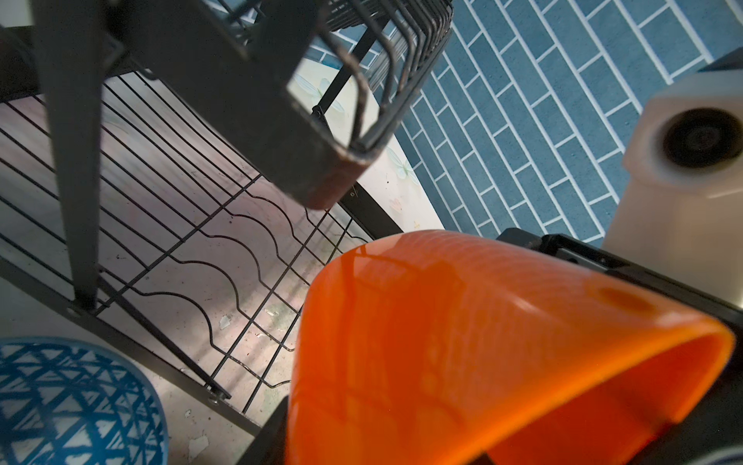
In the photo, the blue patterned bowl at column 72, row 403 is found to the left of the gripper.
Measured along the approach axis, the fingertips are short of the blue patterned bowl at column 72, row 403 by 34 mm.
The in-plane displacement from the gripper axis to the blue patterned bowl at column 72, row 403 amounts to 159 mm left and 44 mm down.
